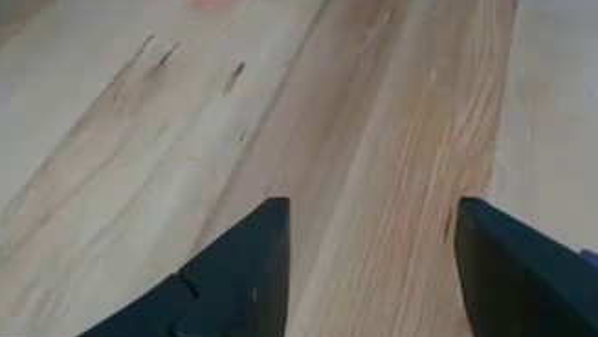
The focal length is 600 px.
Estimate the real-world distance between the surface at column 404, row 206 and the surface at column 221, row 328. 13.0 centimetres.
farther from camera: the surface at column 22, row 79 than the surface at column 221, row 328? Yes.
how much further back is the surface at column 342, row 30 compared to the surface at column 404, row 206 5.0 centimetres.
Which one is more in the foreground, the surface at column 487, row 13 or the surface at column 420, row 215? The surface at column 420, row 215.
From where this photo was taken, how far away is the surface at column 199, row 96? 20.8 centimetres.
